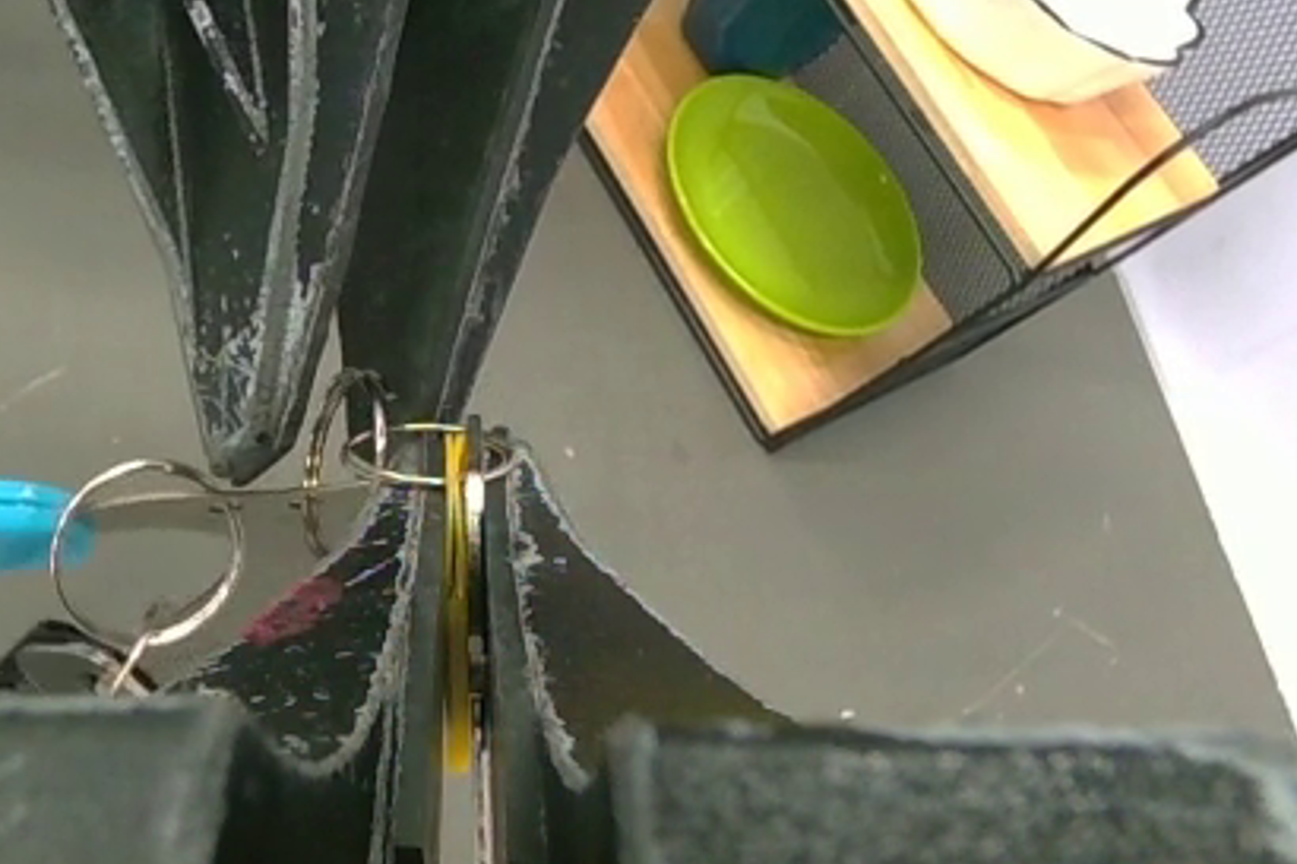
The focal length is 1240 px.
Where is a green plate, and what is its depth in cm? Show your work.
Pixel: (798, 210)
Opposite edges: (686, 98), (901, 312)
Size in pixels = sqrt((901 - 686)^2 + (312 - 98)^2) = 303 px
Physical size: about 14.9 cm
Distance = focal length * physical size / size in pixels = 1240 * 14.9 / 303 = 61.0 cm
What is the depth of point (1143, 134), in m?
0.525
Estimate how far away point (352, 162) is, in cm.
13.4
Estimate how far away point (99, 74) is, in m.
0.158
